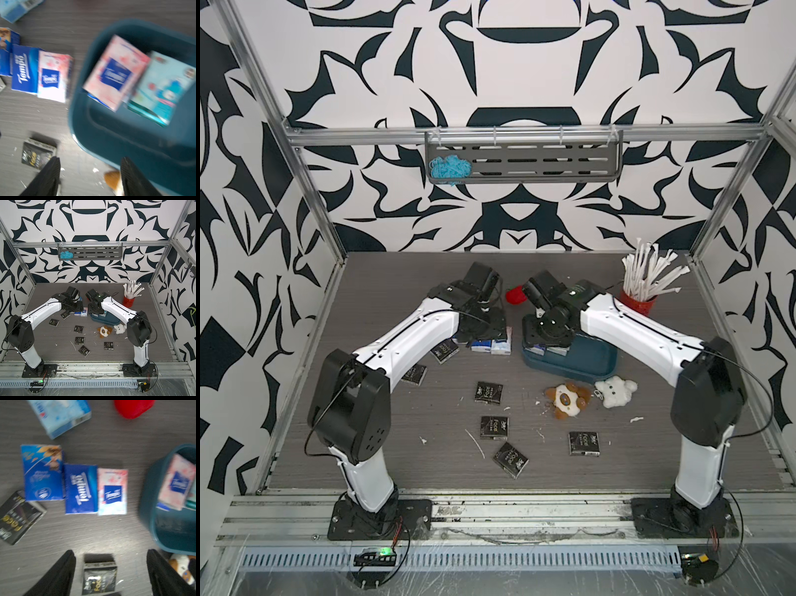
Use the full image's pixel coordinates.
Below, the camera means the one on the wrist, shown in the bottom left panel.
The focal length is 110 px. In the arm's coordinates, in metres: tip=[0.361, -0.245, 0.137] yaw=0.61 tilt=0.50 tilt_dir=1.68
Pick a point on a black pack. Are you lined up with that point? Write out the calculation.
Black pack: pixel (99, 574)
Spot straight below the gripper: (92, 521)
Gap right in the picture ≈ 0.009 m
Gap up in the picture ≈ -0.087 m
Picture right, in the arm's axes = (cos(yaw), sin(yaw)) = (cos(0.61), sin(0.61)) = (0.820, 0.573)
Picture up, in the arm's axes = (-sin(yaw), cos(yaw)) = (-0.573, 0.820)
Move = gap right * picture right + gap up * picture up = 0.009 * (0.820, 0.573) + (-0.087) * (-0.573, 0.820) = (0.057, -0.066) m
New position = tip + move = (0.361, -0.245) + (0.057, -0.066) = (0.418, -0.311) m
Distance to move = sqrt(0.057^2 + (-0.066)^2) = 0.087 m
Lined up (within 0.02 m)? 0.087 >= 0.02, so no
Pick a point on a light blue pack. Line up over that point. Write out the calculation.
Light blue pack: pixel (61, 415)
Spot straight below the gripper: (92, 521)
Gap right in the picture ≈ -0.048 m
Gap up in the picture ≈ 0.155 m
Picture right, in the arm's axes = (cos(yaw), sin(yaw)) = (cos(0.61), sin(0.61)) = (0.820, 0.573)
Picture up, in the arm's axes = (-sin(yaw), cos(yaw)) = (-0.573, 0.820)
Move = gap right * picture right + gap up * picture up = -0.048 * (0.820, 0.573) + 0.155 * (-0.573, 0.820) = (-0.128, 0.100) m
New position = tip + move = (0.361, -0.245) + (-0.128, 0.100) = (0.233, -0.145) m
Distance to move = sqrt((-0.128)^2 + 0.100^2) = 0.162 m
Lined up before moving (within 0.02 m)? 0.162 >= 0.02, so no
